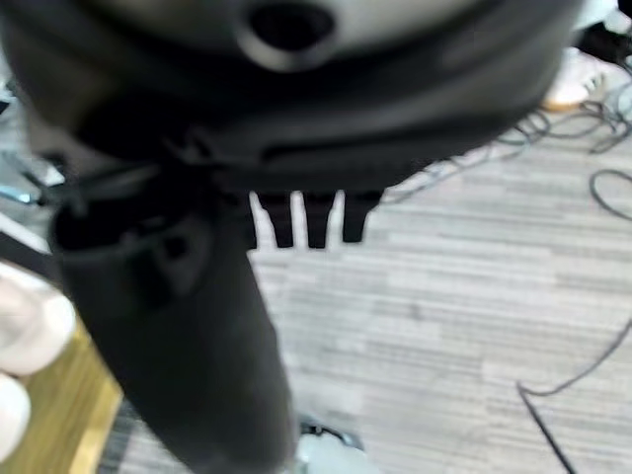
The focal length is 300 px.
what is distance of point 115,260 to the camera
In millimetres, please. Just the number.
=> 61
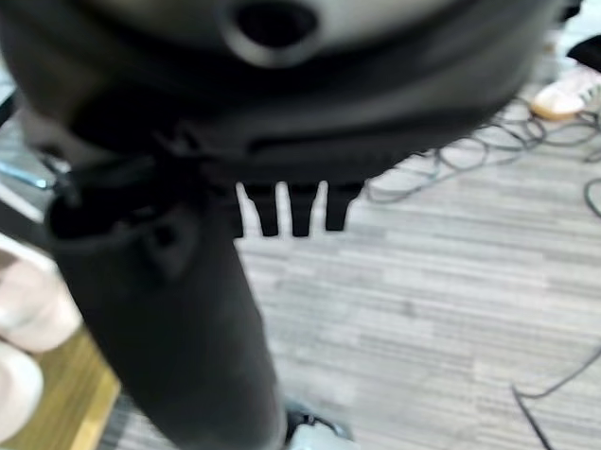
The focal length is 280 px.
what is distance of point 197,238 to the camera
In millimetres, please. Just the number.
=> 70
